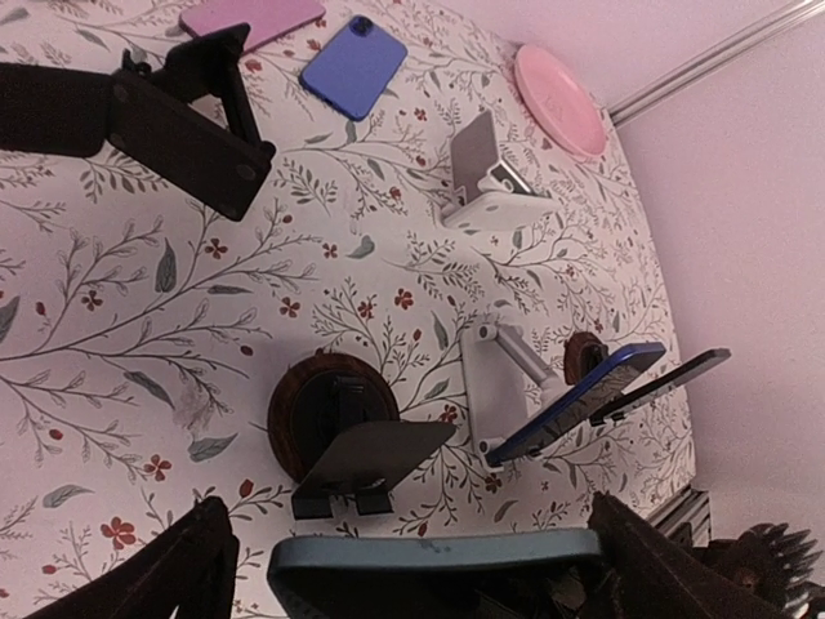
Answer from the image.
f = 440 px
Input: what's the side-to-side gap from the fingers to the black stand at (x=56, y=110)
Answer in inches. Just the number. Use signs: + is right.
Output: -9.3
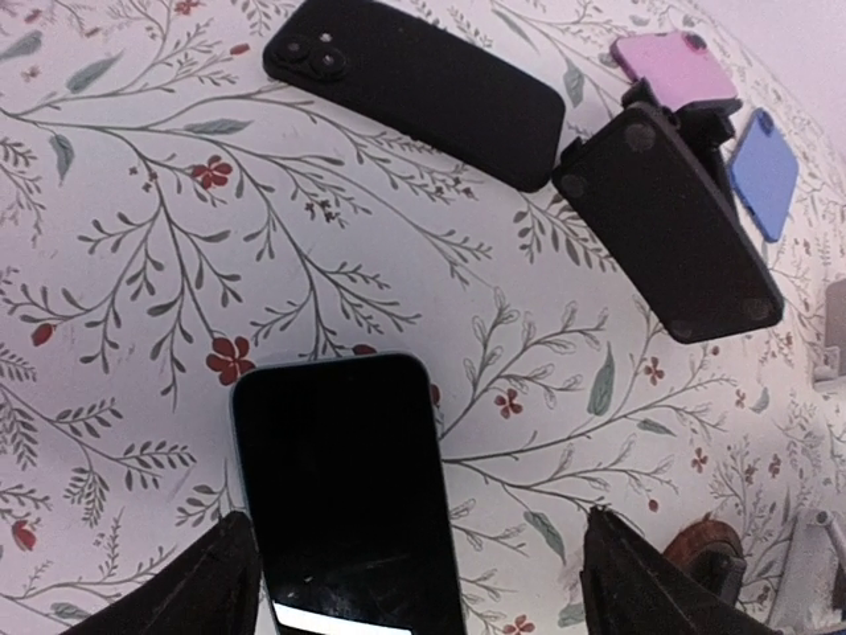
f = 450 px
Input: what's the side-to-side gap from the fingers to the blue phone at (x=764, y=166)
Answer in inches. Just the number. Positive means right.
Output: 11.1
